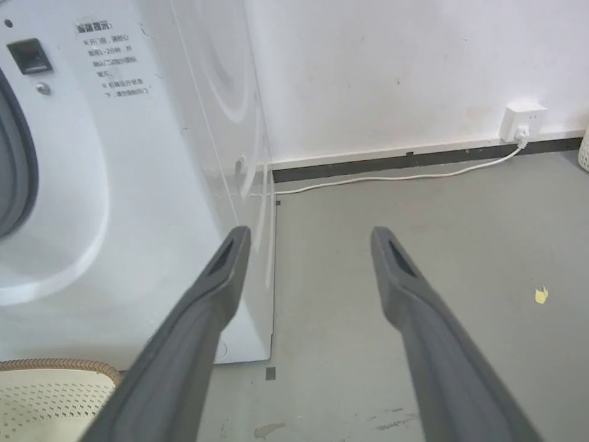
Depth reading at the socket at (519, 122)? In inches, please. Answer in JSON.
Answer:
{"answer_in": 29.8}
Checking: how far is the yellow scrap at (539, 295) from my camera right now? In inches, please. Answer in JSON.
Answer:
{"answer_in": 21.1}
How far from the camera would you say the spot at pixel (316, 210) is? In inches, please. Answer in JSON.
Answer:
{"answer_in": 30.9}
